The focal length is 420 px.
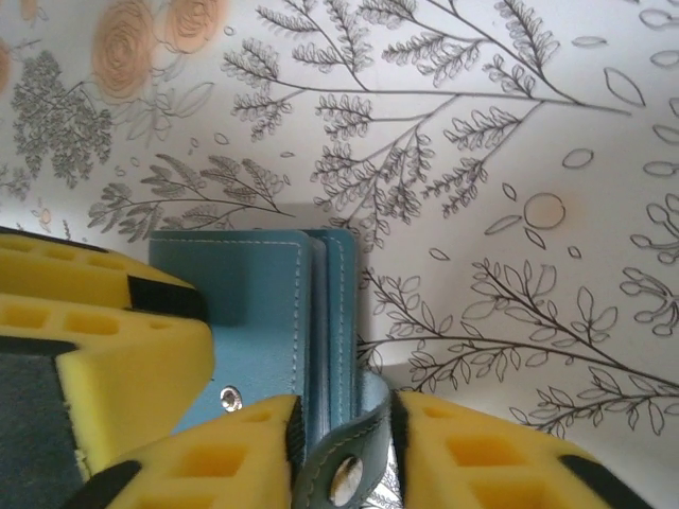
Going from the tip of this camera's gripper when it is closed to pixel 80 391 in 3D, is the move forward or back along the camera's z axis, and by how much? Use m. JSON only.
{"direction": "back", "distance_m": 0.020}

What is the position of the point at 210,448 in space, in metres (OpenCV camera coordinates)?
(-0.022, 0.033, 0.070)

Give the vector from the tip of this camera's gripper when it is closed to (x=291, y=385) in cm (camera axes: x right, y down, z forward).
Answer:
(-1.6, 0.2, 2.4)

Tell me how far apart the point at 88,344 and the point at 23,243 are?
2.39 inches

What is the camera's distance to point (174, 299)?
12.4 cm

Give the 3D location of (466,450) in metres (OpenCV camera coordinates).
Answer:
(0.021, 0.034, 0.071)

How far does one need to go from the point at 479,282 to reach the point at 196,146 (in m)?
0.110

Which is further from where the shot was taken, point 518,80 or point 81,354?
point 518,80

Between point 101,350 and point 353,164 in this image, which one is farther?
point 353,164

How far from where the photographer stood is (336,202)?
0.126m

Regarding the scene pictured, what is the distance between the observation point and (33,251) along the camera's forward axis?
0.114m

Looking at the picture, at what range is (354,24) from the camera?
0.395 ft

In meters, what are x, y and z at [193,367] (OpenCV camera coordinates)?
(-0.036, 0.028, 0.100)

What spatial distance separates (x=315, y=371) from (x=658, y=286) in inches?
3.38

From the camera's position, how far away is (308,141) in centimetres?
13.0

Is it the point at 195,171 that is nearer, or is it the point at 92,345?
the point at 92,345

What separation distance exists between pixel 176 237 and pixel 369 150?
7.0cm

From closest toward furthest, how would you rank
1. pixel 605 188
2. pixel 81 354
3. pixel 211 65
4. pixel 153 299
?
1. pixel 81 354
2. pixel 605 188
3. pixel 153 299
4. pixel 211 65

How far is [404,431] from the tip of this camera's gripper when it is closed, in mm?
18

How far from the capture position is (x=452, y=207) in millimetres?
110

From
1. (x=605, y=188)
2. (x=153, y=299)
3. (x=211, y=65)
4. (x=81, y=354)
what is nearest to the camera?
(x=81, y=354)

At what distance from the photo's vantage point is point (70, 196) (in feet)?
0.629

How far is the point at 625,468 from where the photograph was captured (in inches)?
3.70

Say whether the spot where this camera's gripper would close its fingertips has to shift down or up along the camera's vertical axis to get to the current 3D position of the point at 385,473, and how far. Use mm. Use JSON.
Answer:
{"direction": "down", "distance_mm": 29}

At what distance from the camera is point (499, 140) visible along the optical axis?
0.339ft

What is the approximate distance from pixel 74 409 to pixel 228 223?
0.083 metres
